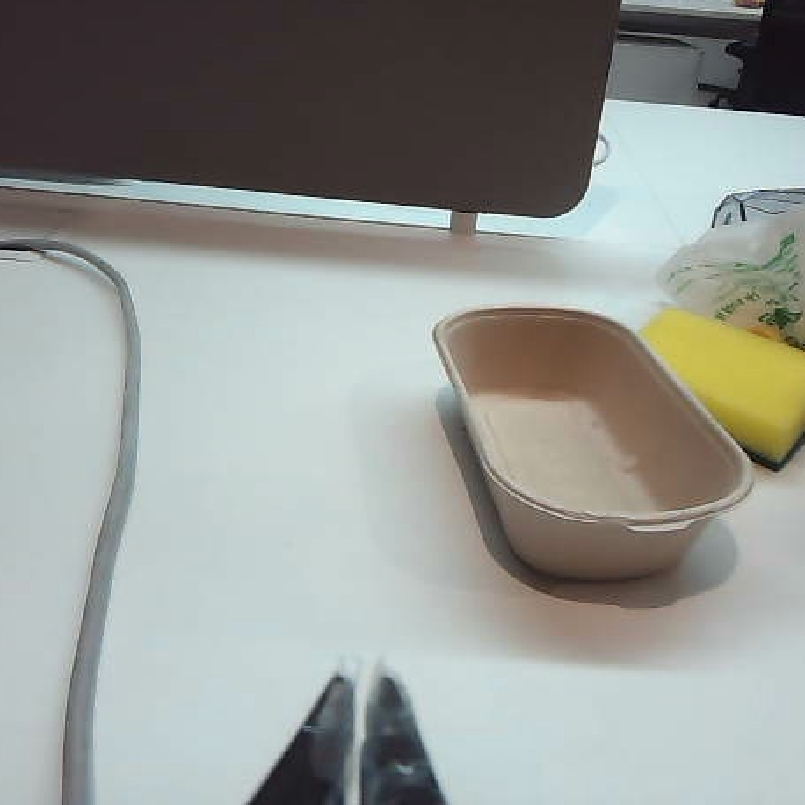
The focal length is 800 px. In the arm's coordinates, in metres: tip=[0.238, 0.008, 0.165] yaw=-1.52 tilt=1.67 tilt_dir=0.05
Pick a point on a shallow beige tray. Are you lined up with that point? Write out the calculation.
Shallow beige tray: at (609, 466)
Going straight down, the gripper lands: below the picture
Offset right in the picture ≈ 0.096 m
Offset up in the picture ≈ 0.275 m
Picture right, in the arm's axes = (cos(yaw), sin(yaw)) = (cos(-1.52), sin(-1.52)) = (0.051, -0.999)
Picture up, in the arm's axes = (-sin(yaw), cos(yaw)) = (0.999, 0.051)
Move = offset right · picture right + offset up · picture up = 0.096 · (0.051, -0.999) + 0.275 · (0.999, 0.051) = (0.280, -0.082) m
Target = tip + move = (0.238, 0.008) + (0.280, -0.082) = (0.518, -0.074) m
Length of the move = √(0.280² + (-0.082)²) = 0.292 m
Lined up (within 0.02 m)? 0.292 ≥ 0.02, so no
